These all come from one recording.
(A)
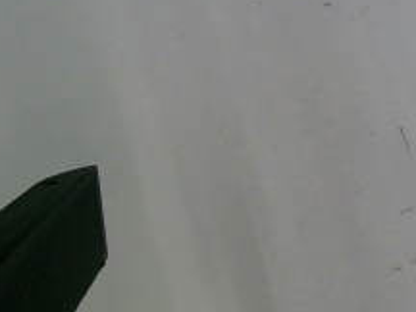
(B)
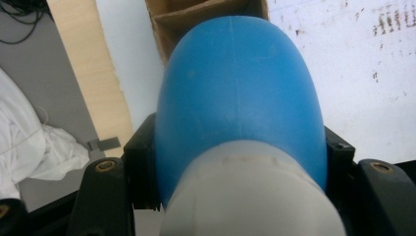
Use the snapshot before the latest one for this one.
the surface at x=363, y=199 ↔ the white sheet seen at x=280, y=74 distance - 8.2 cm
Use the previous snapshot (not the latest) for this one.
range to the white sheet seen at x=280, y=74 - 23.2 cm
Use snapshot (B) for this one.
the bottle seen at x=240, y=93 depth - 7.1 cm
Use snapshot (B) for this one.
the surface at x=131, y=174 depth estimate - 7.8 cm
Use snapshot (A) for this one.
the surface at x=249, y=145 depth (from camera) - 22.6 cm
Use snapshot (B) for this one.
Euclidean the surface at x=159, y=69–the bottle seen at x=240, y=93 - 31.8 cm
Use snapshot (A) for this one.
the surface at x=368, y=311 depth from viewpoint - 20.8 cm
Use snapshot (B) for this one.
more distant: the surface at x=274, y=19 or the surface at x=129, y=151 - the surface at x=274, y=19
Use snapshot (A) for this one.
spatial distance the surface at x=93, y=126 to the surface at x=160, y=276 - 8.7 cm
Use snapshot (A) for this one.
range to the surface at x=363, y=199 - 21.8 cm
